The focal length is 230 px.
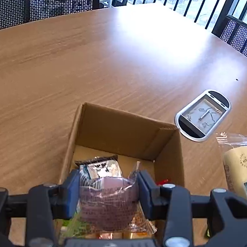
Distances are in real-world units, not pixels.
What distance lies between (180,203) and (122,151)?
309 mm

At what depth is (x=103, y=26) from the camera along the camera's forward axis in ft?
2.444

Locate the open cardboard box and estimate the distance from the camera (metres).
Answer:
(128,127), 0.355 metres

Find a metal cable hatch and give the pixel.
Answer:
[203,119]

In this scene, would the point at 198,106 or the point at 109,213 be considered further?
the point at 198,106

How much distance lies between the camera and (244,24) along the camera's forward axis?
3.246 feet

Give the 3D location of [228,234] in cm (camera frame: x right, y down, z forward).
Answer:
(3.3, 3.5, 6.2)

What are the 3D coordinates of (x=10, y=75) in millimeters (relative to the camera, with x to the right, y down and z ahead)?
(-253, -108, 475)

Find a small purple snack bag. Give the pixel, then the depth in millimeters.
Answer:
[109,204], 136 millimeters

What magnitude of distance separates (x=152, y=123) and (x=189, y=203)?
261 mm

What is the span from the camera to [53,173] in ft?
1.152

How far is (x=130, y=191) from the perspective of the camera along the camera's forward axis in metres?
0.137

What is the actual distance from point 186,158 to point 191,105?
0.569 ft

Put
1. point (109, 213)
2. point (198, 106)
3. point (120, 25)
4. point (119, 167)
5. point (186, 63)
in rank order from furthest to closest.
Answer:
point (120, 25) > point (186, 63) > point (198, 106) > point (119, 167) > point (109, 213)

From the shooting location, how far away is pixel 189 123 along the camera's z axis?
1.703 feet

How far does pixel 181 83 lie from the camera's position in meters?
0.624

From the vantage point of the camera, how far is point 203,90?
63.0 cm

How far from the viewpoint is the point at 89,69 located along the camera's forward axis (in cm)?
55.8

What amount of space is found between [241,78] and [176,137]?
22.75 inches

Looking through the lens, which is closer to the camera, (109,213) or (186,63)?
(109,213)
